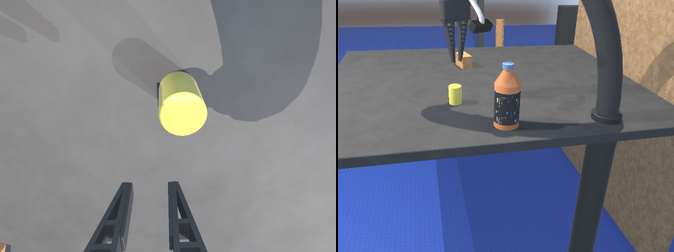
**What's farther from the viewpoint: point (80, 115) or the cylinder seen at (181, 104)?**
Point (80, 115) is more distant.

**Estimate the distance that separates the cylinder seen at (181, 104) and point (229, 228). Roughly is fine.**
Roughly 9 inches in a straight line.

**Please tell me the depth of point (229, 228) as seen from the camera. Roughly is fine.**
The depth is 14 inches.

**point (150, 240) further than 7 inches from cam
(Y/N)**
Y

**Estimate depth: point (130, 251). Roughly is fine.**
Roughly 14 inches from the viewpoint.

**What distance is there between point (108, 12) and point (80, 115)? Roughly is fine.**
Roughly 4 inches in a straight line.

